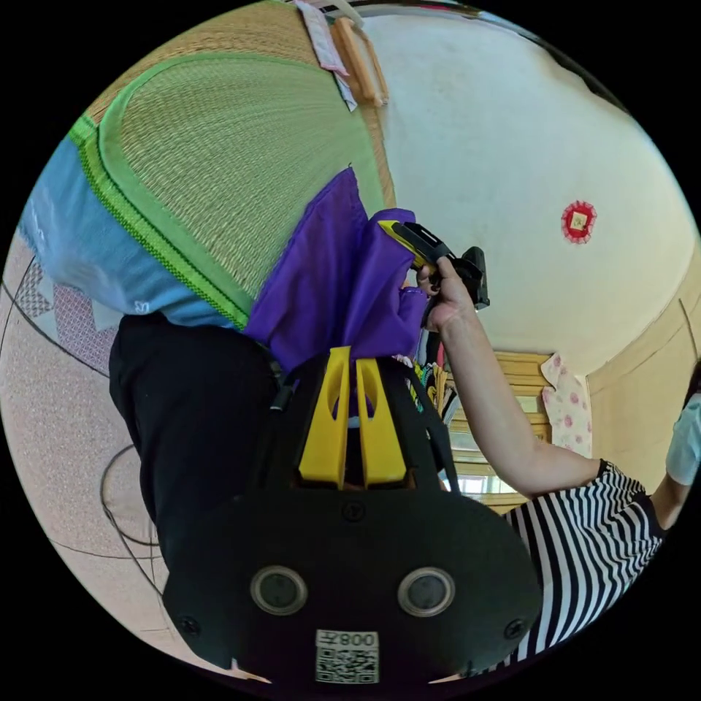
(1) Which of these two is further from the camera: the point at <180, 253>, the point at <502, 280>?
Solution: The point at <502, 280>.
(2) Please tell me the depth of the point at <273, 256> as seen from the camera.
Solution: Roughly 265 mm from the viewpoint.
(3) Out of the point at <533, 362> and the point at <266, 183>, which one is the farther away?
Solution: The point at <533, 362>.
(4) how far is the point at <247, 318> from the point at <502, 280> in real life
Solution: Just about 2170 mm.
